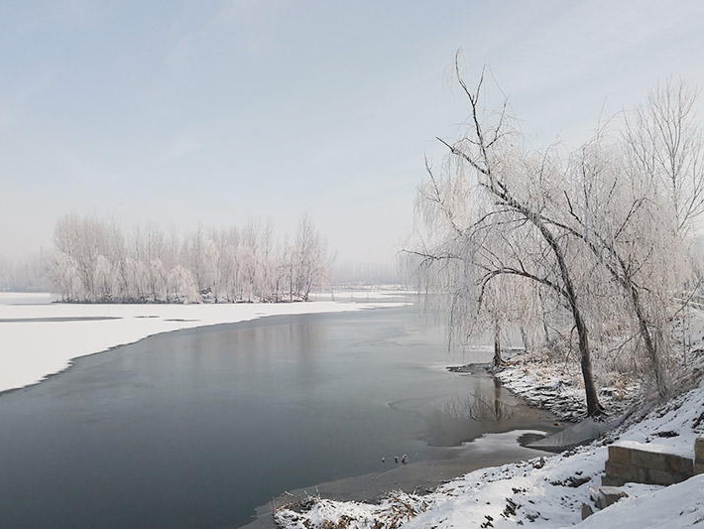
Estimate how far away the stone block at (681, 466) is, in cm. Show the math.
Edges: (677, 455), (677, 482)
True size ≈ 22.9 cm
Apparent size = 482 − 455 = 27 px
Focal length ≈ 460 px
Depth = focal length × true size ÷ apparent size = 460 × 22.9 ÷ 27 = 390.1 cm
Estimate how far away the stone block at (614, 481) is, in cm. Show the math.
Edges: (601, 479), (625, 482)
True size ≈ 22.7 cm
Apparent size = √((625 − 601)² + (482 − 479)²) = 24 px
Depth = focal length × true size ÷ apparent size = 460 × 22.7 ÷ 24 = 435.1 cm
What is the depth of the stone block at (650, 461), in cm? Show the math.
Edges: (631, 457), (670, 463)
True size ≈ 34.5 cm
Apparent size = √((670 − 631)² + (463 − 457)²) = 39 px
Depth = focal length × true size ÷ apparent size = 460 × 34.5 ÷ 39 = 406.9 cm
